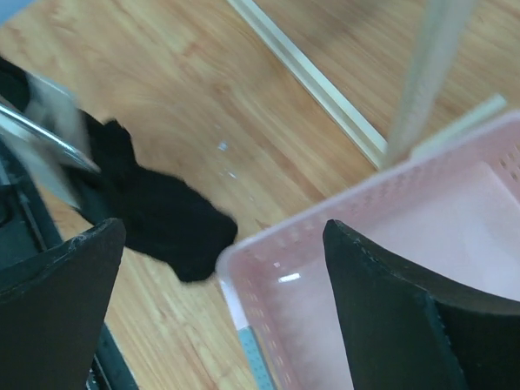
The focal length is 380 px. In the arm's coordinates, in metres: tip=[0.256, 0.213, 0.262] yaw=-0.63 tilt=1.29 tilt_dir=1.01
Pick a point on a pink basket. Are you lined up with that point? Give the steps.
Pink basket: at (468, 211)
Where the gripper would land if lowered straight down: (287, 297)
Error right in the picture ≈ 0.180 m
Error up in the picture ≈ 0.076 m
Picture right, in the arm's axes = (cos(yaw), sin(yaw)) = (cos(-0.63), sin(-0.63)) = (0.808, -0.589)
Picture up, in the arm's axes = (-sin(yaw), cos(yaw)) = (0.589, 0.808)
Move = error right · picture right + error up · picture up = 0.180 · (0.808, -0.589) + 0.076 · (0.589, 0.808) = (0.190, -0.045) m
Target = tip + move = (0.256, 0.213) + (0.190, -0.045) = (0.446, 0.168) m
Distance to move = √(0.190² + (-0.045)²) = 0.195 m
Lined up (within 0.02 m)? 0.195 ≥ 0.02, so no
